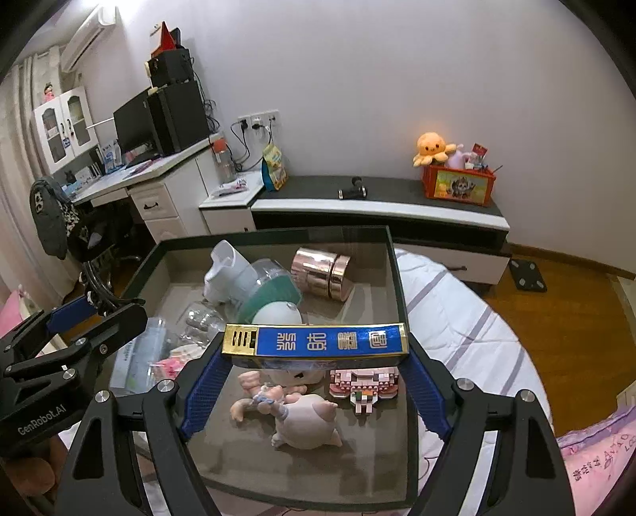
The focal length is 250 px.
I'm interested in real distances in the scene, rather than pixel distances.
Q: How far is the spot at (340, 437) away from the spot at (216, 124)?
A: Around 149.0 centimeters.
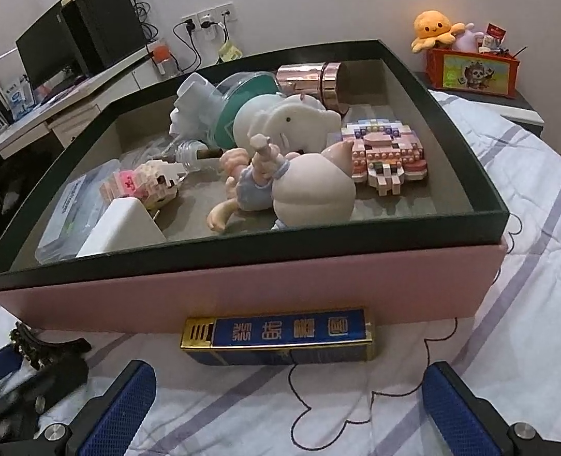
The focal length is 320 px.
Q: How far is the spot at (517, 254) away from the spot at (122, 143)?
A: Around 35.2 centimeters.
